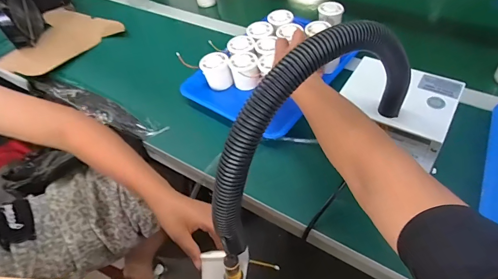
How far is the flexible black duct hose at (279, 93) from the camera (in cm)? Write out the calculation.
Endpoints: (213, 221), (405, 51)
Physical size ≈ 27.7 cm
Size in pixels = √((405 − 213)² + (221 − 51)²) = 256 px
Focal length ≈ 330 px
Depth = focal length × physical size ÷ size in pixels = 330 × 27.7 ÷ 256 = 35.7 cm
